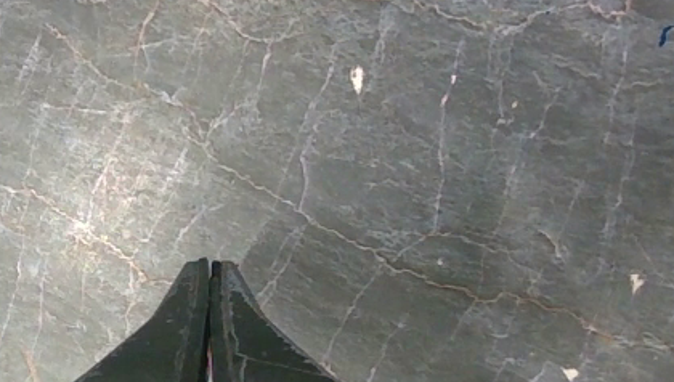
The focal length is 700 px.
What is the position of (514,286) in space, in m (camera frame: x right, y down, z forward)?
(0.038, 0.021, 0.161)

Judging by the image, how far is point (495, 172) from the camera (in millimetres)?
158

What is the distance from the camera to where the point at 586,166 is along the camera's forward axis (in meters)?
0.156

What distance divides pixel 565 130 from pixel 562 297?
0.118ft

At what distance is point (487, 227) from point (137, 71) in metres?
0.089

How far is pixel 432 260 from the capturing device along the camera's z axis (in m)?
0.162

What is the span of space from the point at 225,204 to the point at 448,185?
5.1 cm

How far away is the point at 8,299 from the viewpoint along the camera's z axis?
0.174m

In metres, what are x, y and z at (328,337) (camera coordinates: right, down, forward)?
(-0.003, 0.035, 0.166)

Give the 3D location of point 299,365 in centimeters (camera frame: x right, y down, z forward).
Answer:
(-0.5, 2.2, 9.0)

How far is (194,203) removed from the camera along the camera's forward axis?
166mm

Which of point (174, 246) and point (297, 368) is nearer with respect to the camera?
point (297, 368)

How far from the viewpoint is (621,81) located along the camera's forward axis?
153 mm

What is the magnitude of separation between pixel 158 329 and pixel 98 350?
0.085m

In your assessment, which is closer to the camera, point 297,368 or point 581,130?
point 297,368

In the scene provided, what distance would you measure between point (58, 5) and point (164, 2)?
2.8cm

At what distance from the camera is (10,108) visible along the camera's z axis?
167mm

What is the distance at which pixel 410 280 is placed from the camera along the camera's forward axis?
163 mm

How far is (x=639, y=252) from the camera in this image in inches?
6.19

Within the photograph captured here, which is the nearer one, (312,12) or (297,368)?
(297,368)
